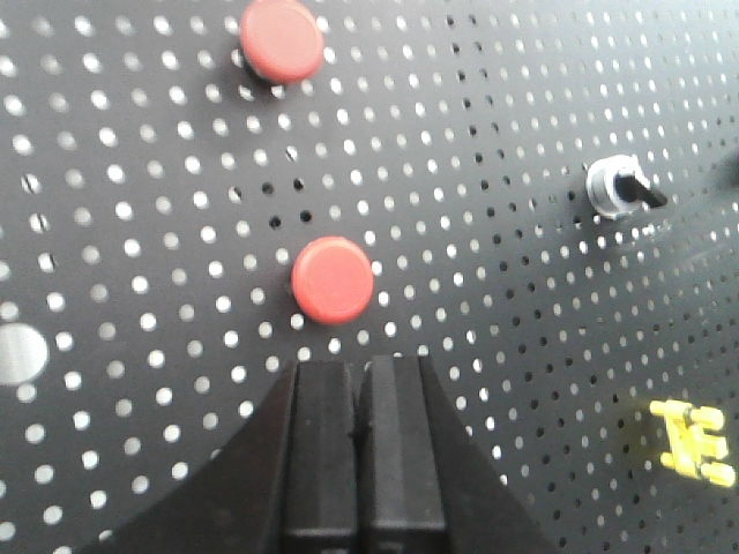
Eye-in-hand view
### What is the distance between the camera and the red button near x=283, y=38? Answer in centimeters.
24.7 centimetres

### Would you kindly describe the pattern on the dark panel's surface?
It is covered with a regular grid of small holes, most of which look pale.

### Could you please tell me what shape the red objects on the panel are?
Round, like discs.

### Estimate the camera's range to the spot near x=333, y=281. Answer in centimeters.
25.0 centimetres

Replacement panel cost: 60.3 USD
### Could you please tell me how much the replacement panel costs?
The replacement panel costs 60.3 USD.

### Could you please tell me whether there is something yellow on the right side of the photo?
Yes, there is a yellow object on the right side.

### how far apart the spot near x=333, y=281 and the red button near x=283, y=38
Answer in centimeters.
10.8 centimetres

### How far does the camera sit from the toggle switch near x=620, y=188? Answer in centimeters.
33.4 centimetres

